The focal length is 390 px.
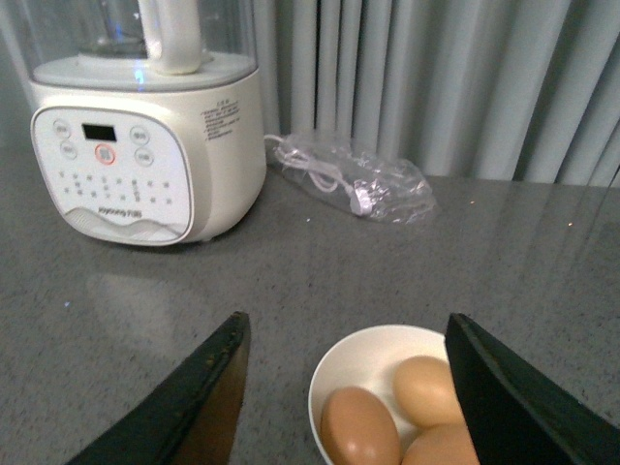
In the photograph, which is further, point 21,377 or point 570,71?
point 570,71

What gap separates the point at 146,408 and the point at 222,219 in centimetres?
34.1

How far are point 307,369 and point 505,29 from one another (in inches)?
20.09

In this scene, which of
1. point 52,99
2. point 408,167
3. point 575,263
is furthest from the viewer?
point 408,167

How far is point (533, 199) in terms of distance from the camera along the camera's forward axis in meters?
0.551

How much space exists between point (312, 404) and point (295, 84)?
0.467 m

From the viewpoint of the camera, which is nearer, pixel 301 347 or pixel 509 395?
pixel 509 395

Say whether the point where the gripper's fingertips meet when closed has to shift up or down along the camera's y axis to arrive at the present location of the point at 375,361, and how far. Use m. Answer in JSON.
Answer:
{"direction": "down", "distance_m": 0.061}

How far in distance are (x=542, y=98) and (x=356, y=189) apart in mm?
318

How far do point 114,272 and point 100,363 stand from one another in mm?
117

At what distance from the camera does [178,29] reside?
30.7 centimetres

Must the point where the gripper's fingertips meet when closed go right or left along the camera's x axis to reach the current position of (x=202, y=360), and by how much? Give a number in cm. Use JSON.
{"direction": "left", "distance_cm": 3.0}

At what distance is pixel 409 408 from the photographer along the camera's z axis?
230mm

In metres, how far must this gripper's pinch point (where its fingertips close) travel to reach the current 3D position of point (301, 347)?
0.215

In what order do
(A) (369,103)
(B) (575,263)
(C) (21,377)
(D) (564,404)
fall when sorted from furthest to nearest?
1. (A) (369,103)
2. (B) (575,263)
3. (C) (21,377)
4. (D) (564,404)

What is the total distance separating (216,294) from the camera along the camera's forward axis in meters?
0.356

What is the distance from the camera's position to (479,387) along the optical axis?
82 millimetres

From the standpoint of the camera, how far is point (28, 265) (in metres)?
0.387

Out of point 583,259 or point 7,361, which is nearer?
point 7,361

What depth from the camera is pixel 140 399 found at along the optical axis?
262 millimetres

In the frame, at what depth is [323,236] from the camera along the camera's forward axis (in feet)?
1.468

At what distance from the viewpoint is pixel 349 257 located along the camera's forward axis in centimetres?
41.4

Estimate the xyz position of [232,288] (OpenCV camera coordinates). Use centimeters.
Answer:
(-7.3, 4.8, 36.5)

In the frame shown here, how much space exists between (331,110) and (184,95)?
0.295 m

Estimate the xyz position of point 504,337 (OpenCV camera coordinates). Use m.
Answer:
(0.161, 0.083, 0.319)

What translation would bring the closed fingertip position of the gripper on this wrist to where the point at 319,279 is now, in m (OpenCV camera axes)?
(0.000, 0.019, 0.279)

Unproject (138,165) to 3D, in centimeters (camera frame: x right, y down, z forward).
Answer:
(-15.3, -6.4, 33.9)
